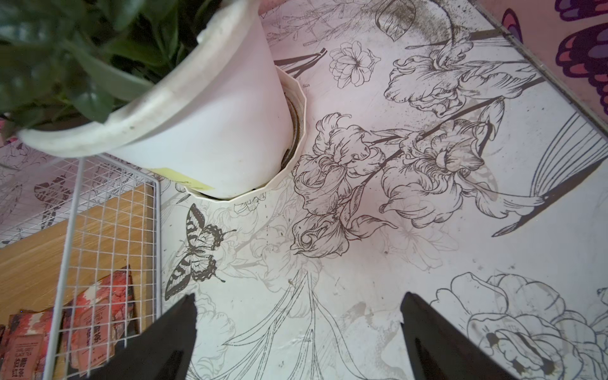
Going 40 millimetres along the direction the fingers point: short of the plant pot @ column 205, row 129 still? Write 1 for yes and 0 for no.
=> 1
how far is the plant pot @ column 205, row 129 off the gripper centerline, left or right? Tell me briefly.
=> Taken left-right from the claw, the plant pot @ column 205, row 129 is located 2.2 inches left.
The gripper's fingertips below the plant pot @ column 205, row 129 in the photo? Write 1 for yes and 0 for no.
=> 1.
